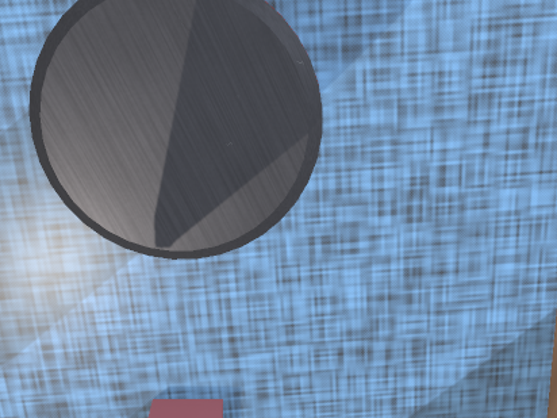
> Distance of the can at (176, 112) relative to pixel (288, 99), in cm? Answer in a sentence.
The straight-line distance between pixel (288, 99) and the can at (176, 112) is 2.8 centimetres.
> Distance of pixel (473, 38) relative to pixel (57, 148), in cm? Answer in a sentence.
The straight-line distance between pixel (57, 148) and pixel (473, 38) is 18.1 centimetres.
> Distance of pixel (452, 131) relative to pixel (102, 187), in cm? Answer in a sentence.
The straight-line distance between pixel (102, 187) and pixel (452, 131) is 16.7 centimetres.
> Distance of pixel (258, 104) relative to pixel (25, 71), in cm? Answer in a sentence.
The straight-line distance between pixel (25, 71) and pixel (258, 104) is 14.5 centimetres.
